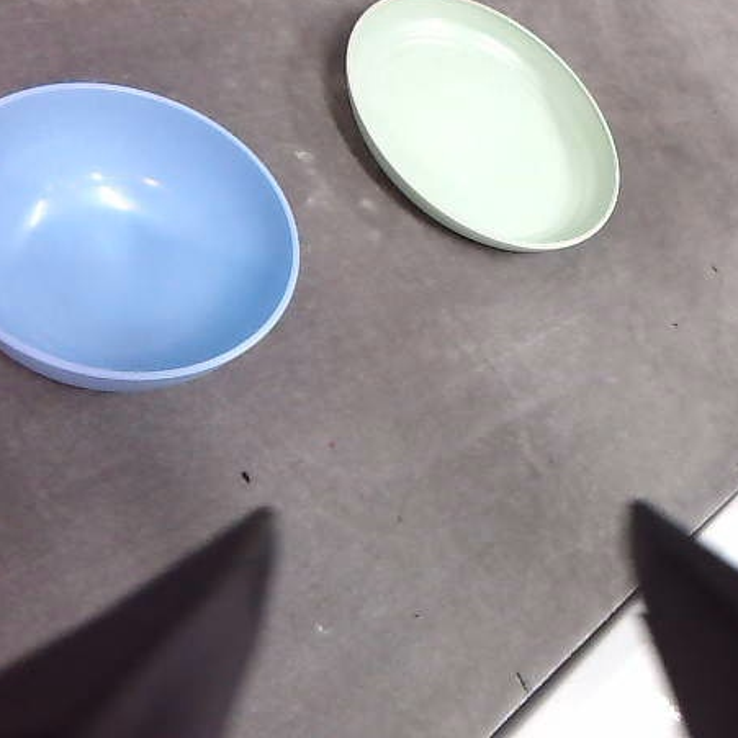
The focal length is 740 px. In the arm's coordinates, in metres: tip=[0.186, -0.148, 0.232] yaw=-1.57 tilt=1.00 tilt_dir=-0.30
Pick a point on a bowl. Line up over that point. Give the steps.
Bowl: pixel (110, 234)
Spot straight below the gripper: (223, 701)
Offset right in the image ≈ -0.084 m
Offset up in the image ≈ 0.181 m
Image right, in the arm's axes = (cos(yaw), sin(yaw)) = (cos(-1.57), sin(-1.57)) = (0.001, -1.000)
Image up, in the arm's axes = (-sin(yaw), cos(yaw)) = (1.000, 0.001)
Move = offset right · image right + offset up · image up = -0.084 · (0.001, -1.000) + 0.181 · (1.000, 0.001) = (0.181, 0.084) m
Target = tip + move = (0.186, -0.148) + (0.181, 0.084) = (0.367, -0.064) m
Distance to move = √(0.181² + 0.084²) = 0.200 m
Lined up to begin with (within 0.02 m)? 0.200 ≥ 0.02, so no
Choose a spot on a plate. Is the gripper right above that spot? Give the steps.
Plate: pixel (480, 117)
Spot straight below the gripper: (223, 701)
Offset right in the image ≈ 0.106 m
Offset up in the image ≈ 0.361 m
Image right, in the arm's axes = (cos(yaw), sin(yaw)) = (cos(-1.57), sin(-1.57)) = (0.001, -1.000)
Image up, in the arm's axes = (-sin(yaw), cos(yaw)) = (1.000, 0.001)
Move = offset right · image right + offset up · image up = 0.106 · (0.001, -1.000) + 0.361 · (1.000, 0.001) = (0.361, -0.106) m
Target = tip + move = (0.186, -0.148) + (0.361, -0.106) = (0.547, -0.254) m
Distance to move = √(0.361² + (-0.106)²) = 0.376 m
Lined up (within 0.02 m)? 0.376 ≥ 0.02, so no
